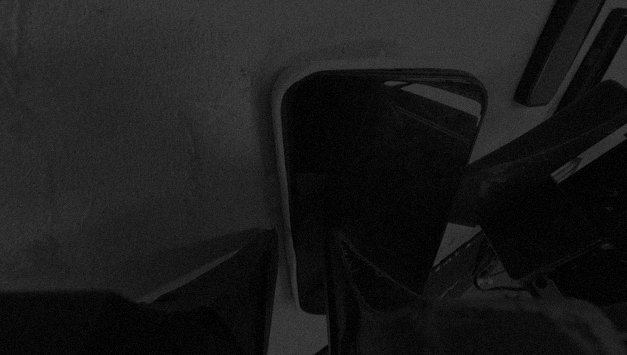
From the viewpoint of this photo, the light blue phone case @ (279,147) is 13 cm away.
